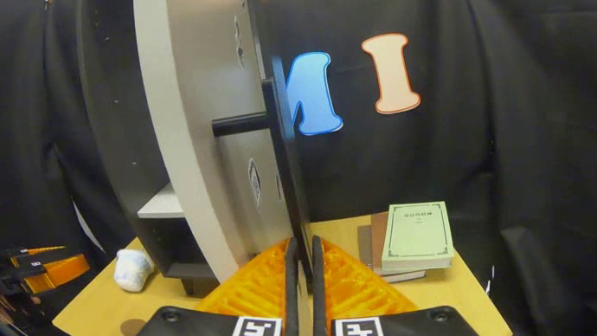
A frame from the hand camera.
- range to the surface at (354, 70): 83.8 cm
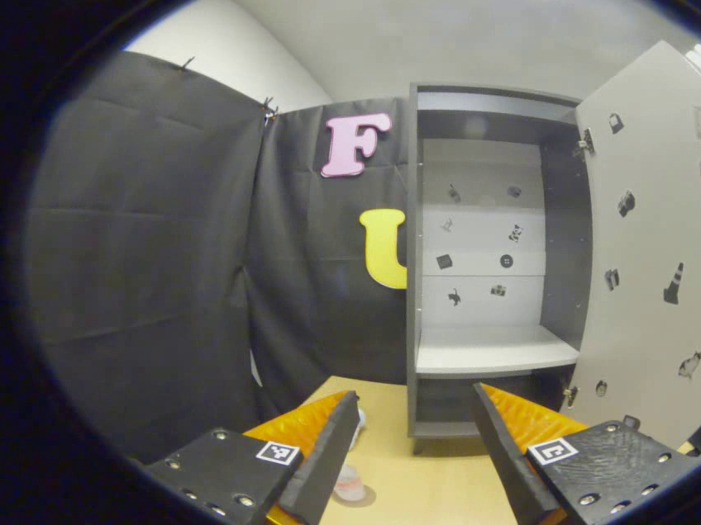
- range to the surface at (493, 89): 36.9 cm
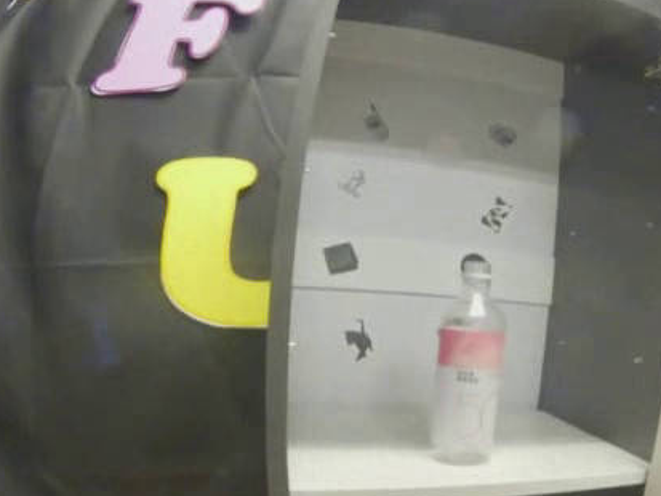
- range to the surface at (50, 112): 84.3 cm
